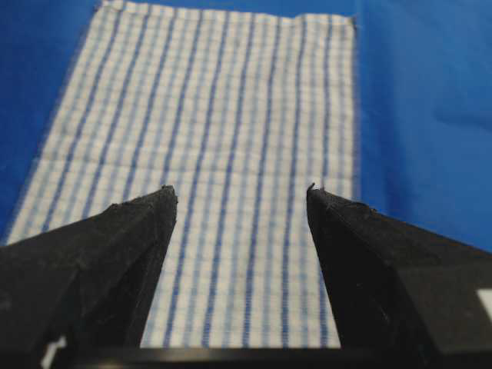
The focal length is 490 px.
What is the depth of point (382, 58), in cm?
44.4
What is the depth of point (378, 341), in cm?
11.8
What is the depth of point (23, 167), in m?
0.372
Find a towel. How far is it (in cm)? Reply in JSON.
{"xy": [224, 147], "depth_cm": 39.8}
